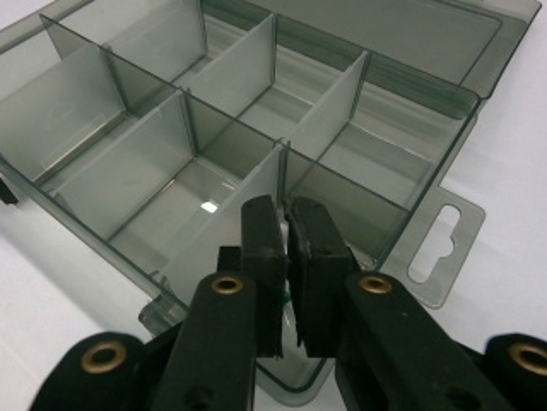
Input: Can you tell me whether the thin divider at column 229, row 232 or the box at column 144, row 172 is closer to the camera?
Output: thin divider
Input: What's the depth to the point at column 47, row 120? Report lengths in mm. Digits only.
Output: 153
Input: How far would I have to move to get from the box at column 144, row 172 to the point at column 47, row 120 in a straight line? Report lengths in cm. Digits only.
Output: 5.0
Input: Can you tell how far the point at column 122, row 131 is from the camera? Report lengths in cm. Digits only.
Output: 18.5
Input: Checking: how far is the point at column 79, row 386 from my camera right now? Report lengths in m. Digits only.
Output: 0.048
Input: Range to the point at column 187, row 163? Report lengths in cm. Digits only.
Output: 17.3
